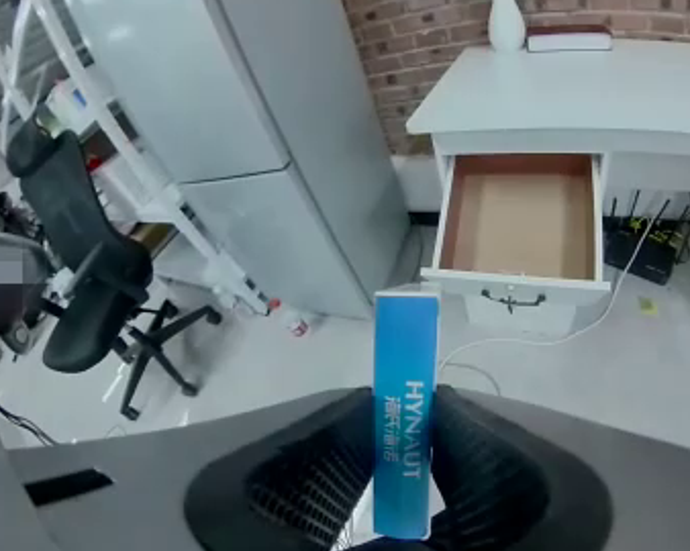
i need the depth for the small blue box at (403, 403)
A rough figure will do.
111 millimetres
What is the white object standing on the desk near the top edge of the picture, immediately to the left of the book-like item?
A white vase
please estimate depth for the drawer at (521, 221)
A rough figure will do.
577 millimetres
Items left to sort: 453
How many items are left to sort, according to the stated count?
453 items
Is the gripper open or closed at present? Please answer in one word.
Closed
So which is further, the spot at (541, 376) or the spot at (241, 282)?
The spot at (241, 282)
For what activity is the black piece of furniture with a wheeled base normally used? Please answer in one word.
Sitting
